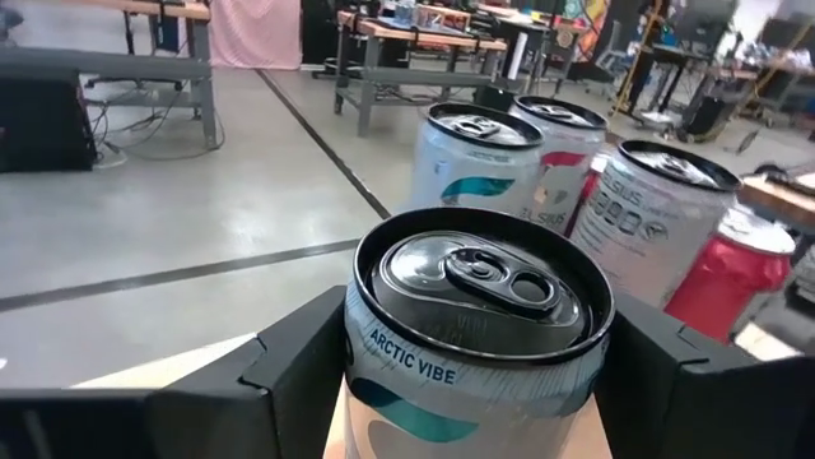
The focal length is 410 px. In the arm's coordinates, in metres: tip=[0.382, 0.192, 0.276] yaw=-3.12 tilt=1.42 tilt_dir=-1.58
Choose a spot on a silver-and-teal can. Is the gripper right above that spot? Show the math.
Silver-and-teal can: pixel (478, 332)
Going straight down, the gripper lands at: (448, 304)
Offset right in the image ≈ -0.001 m
Offset up in the image ≈ -0.028 m
Image right, in the arm's axes = (cos(yaw), sin(yaw)) = (cos(-3.12), sin(-3.12)) = (-1.000, -0.022)
Image up, in the arm's axes = (-sin(yaw), cos(yaw)) = (0.022, -1.000)
Move = offset right × image right + offset up × image up = -0.001 × (-1.000, -0.022) + (-0.028) × (0.022, -1.000) = (0.000, 0.028) m
New position = tip + move = (0.382, 0.192) + (0.000, 0.028) = (0.382, 0.220) m
Length of the move = √(0.000² + 0.028²) = 0.028 m
Lined up (within 0.02 m)? 0.028 ≥ 0.02, so no
